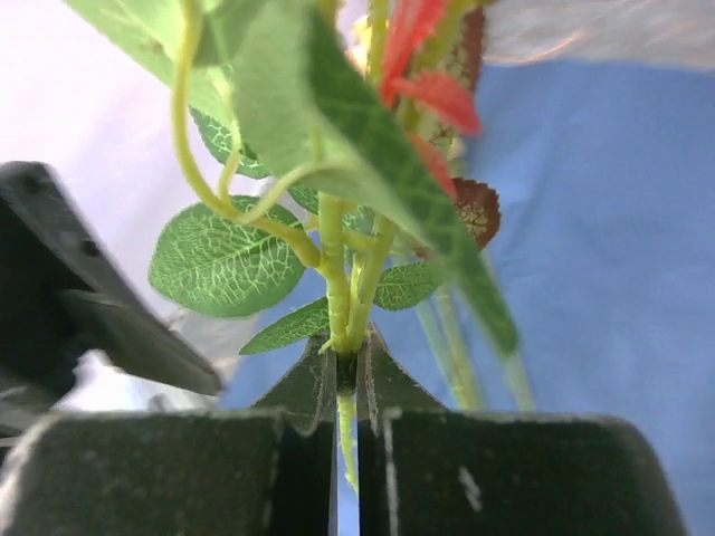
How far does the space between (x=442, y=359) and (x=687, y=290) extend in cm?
21.9

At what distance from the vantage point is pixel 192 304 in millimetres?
117

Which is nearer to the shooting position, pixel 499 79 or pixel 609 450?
pixel 609 450

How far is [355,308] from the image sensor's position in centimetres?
10.9

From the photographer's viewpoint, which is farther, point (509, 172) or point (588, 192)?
point (509, 172)

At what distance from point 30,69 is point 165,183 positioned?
0.697ft

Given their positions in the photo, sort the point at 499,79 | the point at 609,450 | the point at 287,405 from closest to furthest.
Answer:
the point at 609,450 < the point at 287,405 < the point at 499,79

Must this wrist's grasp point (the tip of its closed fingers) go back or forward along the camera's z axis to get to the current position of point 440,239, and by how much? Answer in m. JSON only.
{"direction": "back", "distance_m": 0.078}

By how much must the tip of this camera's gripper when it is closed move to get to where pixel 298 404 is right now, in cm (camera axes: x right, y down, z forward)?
(-0.8, 0.4, -6.9)

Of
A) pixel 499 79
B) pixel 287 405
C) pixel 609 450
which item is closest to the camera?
pixel 609 450

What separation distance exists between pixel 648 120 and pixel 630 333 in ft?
0.70

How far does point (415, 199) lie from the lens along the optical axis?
0.07 metres

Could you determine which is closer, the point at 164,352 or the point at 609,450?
the point at 609,450

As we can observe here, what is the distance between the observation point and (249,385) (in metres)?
0.57

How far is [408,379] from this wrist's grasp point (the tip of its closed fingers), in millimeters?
57

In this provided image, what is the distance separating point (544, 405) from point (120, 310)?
13.83 inches

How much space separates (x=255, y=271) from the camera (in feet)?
0.38

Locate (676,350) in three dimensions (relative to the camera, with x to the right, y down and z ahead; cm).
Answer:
(25.9, 6.5, 34.8)

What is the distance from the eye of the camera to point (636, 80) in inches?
17.37

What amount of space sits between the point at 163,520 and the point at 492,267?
453 mm

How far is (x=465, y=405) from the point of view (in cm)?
42.0

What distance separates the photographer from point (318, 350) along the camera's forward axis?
112 mm

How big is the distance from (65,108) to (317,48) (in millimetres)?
627

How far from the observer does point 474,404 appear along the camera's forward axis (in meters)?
0.42

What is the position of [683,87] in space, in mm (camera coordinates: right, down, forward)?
(314, -174, 415)

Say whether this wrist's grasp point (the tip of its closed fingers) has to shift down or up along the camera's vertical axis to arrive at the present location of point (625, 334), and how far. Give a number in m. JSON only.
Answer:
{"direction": "down", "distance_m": 0.035}

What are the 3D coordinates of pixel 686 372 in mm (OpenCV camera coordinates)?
(261, 81, 340)
